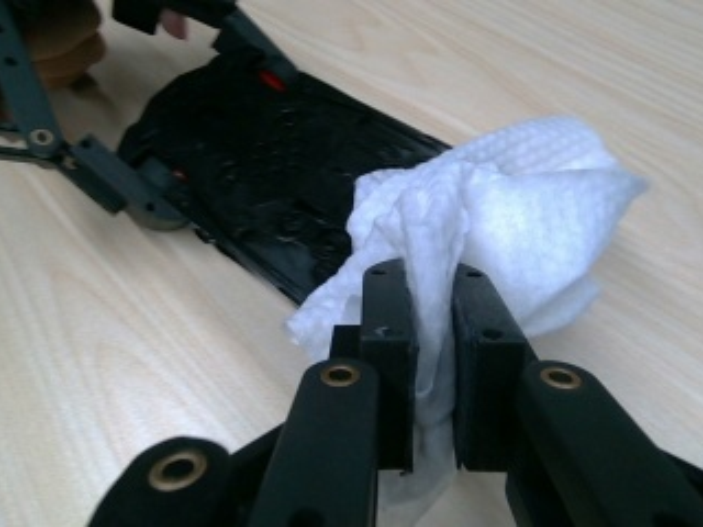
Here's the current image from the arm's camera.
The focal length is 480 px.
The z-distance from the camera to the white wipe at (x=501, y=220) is 4 in.
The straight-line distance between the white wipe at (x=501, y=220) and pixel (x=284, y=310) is 3 in.
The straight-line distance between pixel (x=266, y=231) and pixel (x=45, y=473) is 4 in.
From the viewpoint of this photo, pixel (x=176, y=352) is 6 in away.
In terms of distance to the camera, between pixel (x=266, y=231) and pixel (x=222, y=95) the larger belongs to pixel (x=222, y=95).
